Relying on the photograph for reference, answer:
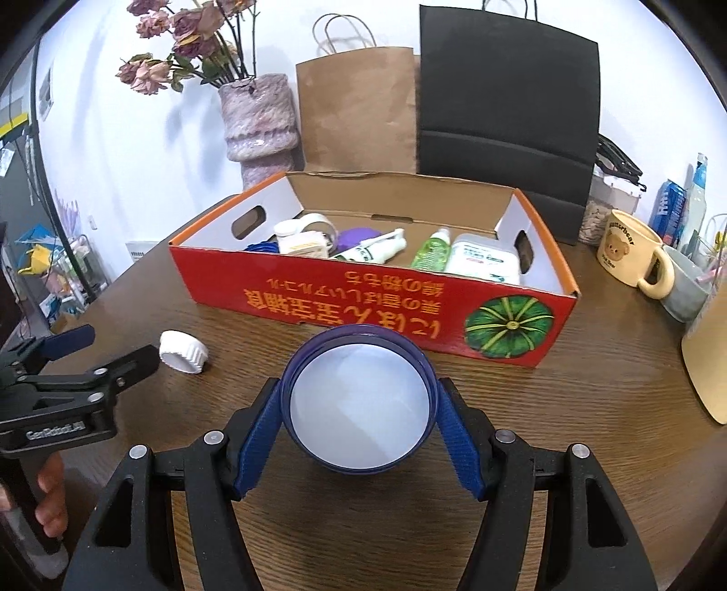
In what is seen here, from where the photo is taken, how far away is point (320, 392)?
0.394 feet

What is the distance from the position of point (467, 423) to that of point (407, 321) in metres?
0.103

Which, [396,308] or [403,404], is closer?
[403,404]

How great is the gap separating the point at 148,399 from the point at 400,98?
18.45 inches

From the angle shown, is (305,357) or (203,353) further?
(203,353)

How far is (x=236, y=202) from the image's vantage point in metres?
0.286

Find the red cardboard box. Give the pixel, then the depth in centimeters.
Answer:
(364,300), 18.0 centimeters

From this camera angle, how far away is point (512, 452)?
0.213 feet

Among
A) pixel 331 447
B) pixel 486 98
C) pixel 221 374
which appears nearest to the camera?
pixel 331 447

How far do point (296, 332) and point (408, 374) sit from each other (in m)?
0.118

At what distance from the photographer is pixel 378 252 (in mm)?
257

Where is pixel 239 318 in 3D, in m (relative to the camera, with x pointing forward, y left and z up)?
(0.234, 0.108, -0.010)

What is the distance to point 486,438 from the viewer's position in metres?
0.074

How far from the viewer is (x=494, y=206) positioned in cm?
31.1

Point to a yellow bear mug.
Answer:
(629, 252)

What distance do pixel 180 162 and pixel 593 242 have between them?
0.927 meters

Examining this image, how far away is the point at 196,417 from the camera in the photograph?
0.160 m

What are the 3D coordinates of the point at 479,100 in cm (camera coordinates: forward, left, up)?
(25.5, -15.1, 26.1)

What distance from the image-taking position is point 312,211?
397 mm
